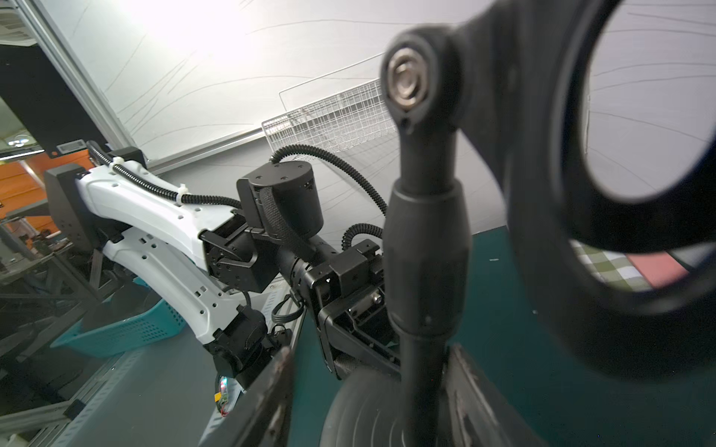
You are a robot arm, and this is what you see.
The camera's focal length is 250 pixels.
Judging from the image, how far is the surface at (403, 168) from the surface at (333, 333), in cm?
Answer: 15.0 centimetres.
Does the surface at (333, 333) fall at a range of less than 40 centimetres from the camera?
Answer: Yes.
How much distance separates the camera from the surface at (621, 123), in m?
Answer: 0.483 metres.
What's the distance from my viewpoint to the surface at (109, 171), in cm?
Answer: 28.8 centimetres.
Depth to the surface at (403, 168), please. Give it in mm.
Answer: 66 millimetres.
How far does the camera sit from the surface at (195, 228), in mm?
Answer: 266 millimetres.
